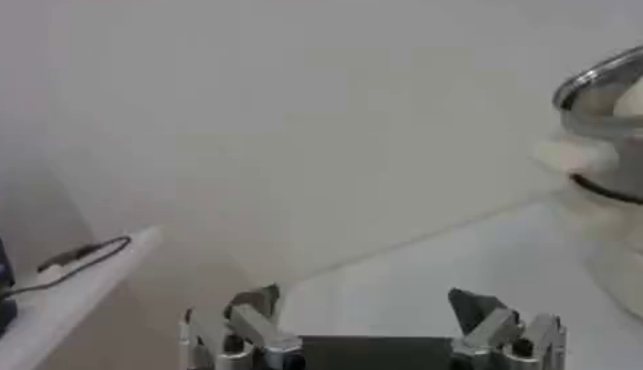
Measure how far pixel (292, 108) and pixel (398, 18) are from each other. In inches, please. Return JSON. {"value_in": 8.5}
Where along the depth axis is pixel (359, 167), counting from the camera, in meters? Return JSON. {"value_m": 0.741}
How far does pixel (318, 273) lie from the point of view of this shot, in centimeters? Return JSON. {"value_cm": 81.5}
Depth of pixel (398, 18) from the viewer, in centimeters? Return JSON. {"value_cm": 65.4}
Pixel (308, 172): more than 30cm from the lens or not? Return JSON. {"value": true}
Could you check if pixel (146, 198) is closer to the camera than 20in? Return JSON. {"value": false}
